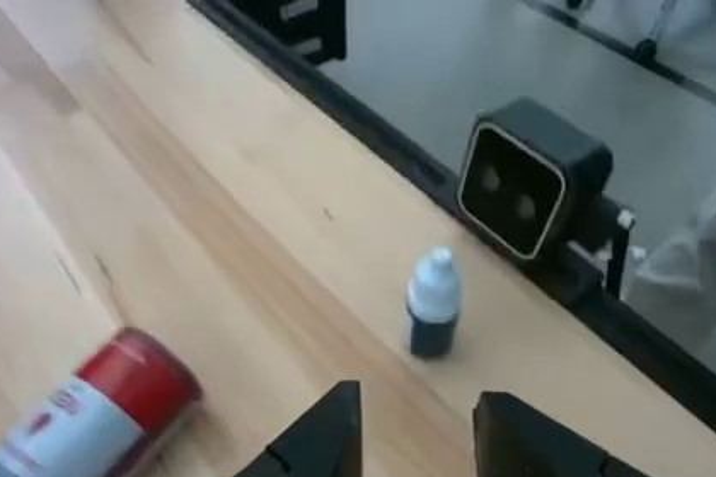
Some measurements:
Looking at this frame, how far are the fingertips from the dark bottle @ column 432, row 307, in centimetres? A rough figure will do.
7 cm
